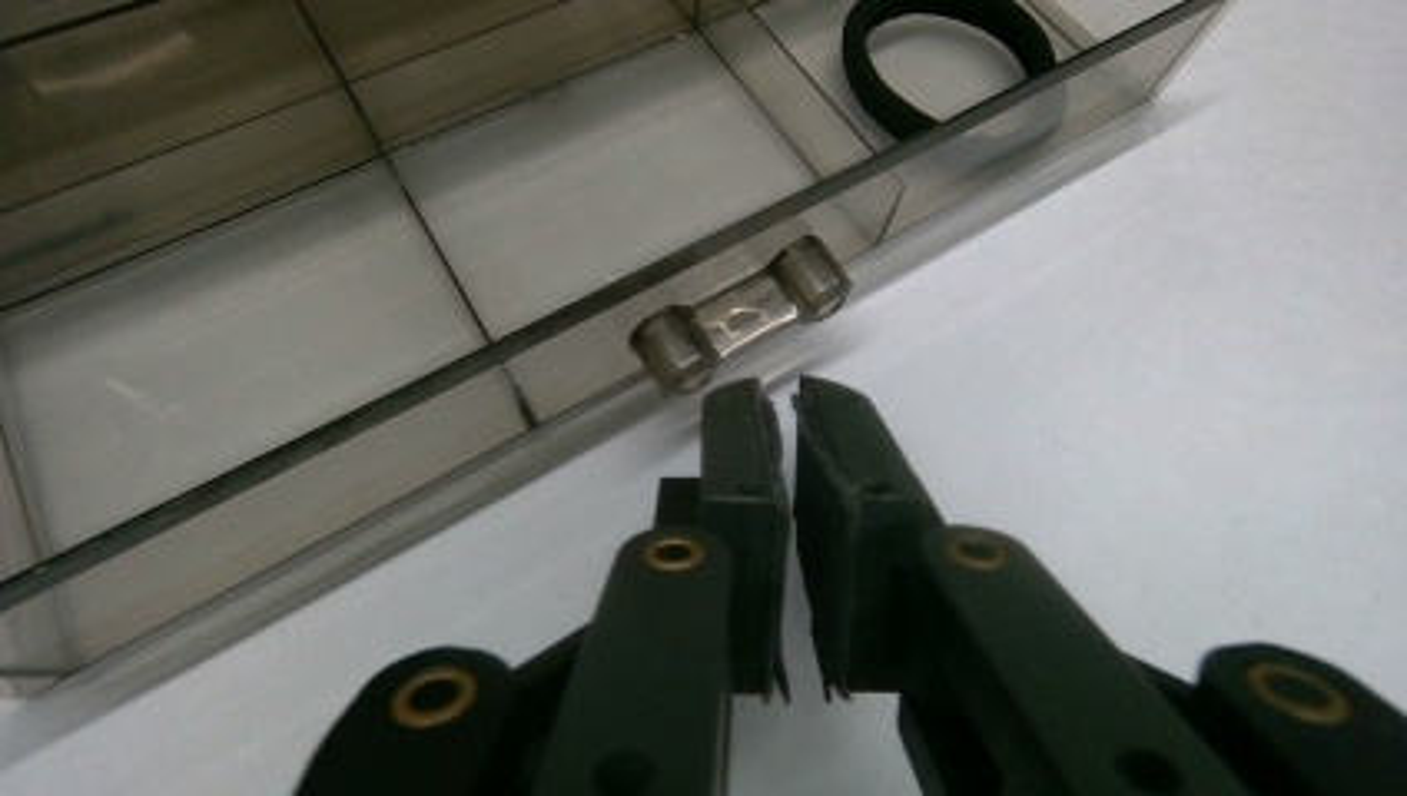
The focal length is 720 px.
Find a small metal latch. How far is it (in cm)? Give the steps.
Location: (794, 290)
Edges: (647, 367), (836, 263)
Apparent size = sqrt((836 - 647)**2 + (367 - 263)**2) = 216 px
Physical size ~ 3.4 cm
Depth = focal length * physical size / apparent size = 720 * 3.4 / 216 = 11.3 cm
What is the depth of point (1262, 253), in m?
0.141
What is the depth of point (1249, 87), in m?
0.161
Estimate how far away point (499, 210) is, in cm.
14.0
